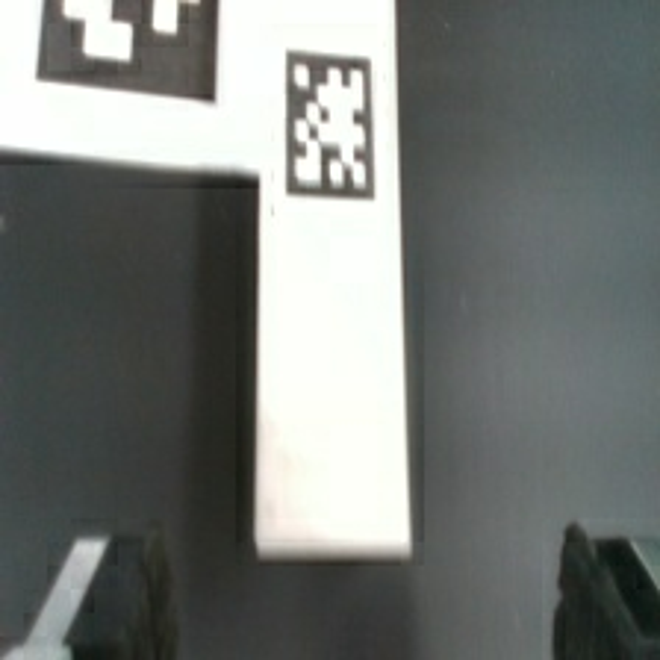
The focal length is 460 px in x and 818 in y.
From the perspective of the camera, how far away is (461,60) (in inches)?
5.82

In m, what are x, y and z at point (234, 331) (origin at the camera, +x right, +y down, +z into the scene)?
(-0.027, 0.001, 0.127)

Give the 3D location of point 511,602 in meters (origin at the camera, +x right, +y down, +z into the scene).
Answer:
(0.047, 0.042, 0.126)

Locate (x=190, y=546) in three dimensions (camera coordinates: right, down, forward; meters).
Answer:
(-0.036, 0.031, 0.117)

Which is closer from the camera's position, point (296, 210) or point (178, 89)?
point (296, 210)

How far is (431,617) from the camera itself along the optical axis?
0.402 ft

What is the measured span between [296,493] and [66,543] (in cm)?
6.2

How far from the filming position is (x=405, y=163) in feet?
0.463

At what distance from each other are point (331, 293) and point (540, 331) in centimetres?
7.2

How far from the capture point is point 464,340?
0.135 m

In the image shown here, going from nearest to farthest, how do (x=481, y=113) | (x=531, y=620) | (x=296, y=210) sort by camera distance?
(x=296, y=210) < (x=531, y=620) < (x=481, y=113)

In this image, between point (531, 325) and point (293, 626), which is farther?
point (531, 325)

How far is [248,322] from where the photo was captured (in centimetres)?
12.8

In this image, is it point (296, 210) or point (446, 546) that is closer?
point (296, 210)

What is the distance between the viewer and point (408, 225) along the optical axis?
13.8 centimetres

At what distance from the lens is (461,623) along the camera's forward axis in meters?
0.123

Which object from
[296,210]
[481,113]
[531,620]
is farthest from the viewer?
[481,113]

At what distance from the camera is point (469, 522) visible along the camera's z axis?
0.419 feet

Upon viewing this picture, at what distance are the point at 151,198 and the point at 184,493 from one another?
47mm

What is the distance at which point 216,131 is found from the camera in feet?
0.441

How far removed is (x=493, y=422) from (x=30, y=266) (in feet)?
0.417

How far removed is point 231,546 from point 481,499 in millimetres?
68

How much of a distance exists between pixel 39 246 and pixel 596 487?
157 millimetres
